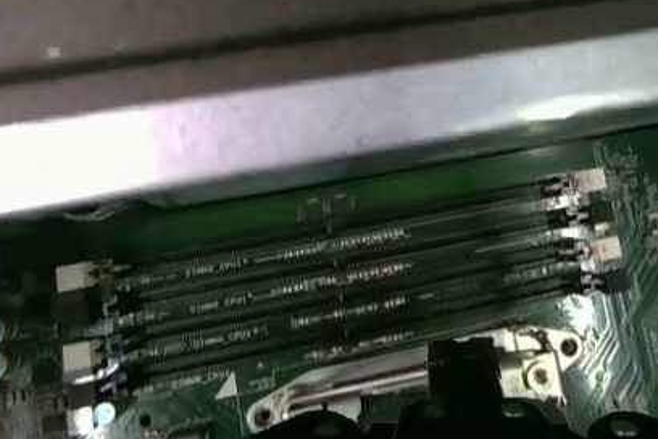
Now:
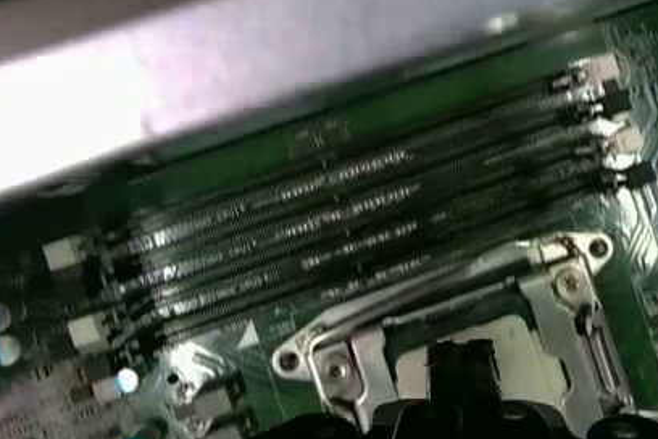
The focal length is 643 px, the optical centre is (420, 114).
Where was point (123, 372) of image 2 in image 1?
[102, 404]
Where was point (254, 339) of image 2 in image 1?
[232, 391]
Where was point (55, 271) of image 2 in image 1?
[62, 294]
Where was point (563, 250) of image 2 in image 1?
[537, 344]
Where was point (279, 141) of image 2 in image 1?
[291, 203]
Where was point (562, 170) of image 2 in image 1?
[544, 267]
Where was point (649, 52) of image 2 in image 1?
[632, 172]
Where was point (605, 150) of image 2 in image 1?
[586, 255]
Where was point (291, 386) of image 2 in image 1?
out of view
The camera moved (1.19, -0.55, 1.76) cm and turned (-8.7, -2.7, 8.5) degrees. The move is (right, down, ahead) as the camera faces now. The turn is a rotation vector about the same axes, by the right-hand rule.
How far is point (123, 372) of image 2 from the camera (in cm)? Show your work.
Same point in image 1: (102, 404)
Lens distortion: small
Without the rotation = (102, 404) rotated by (8.7, 2.7, -8.5) degrees = (191, 327)
Shift in x = 191 - 123 = 68 px
Pixels from centre = 191 - 420 = -229 px
Depth = (focal length × move right - pixels from centre × move ahead) / shift = (643 × 1.19 - (-229) × 1.76) / 68 = (765.17 - (-403.04)) / 68 = 1168.21 / 68 = 17.2 cm
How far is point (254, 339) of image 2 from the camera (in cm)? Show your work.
Same point in image 1: (232, 391)
Lens distortion: small
Without the rotation = (232, 391) rotated by (8.7, 2.7, -8.5) degrees = (307, 300)
Shift in x = 307 - 254 = 53 px
Pixels from centre = 307 - 420 = -113 px
Depth = (focal length × move right - pixels from centre × move ahead) / shift = (643 × 1.19 - (-113) × 1.76) / 53 = (765.17 - (-198.88)) / 53 = 964.05 / 53 = 18.2 cm
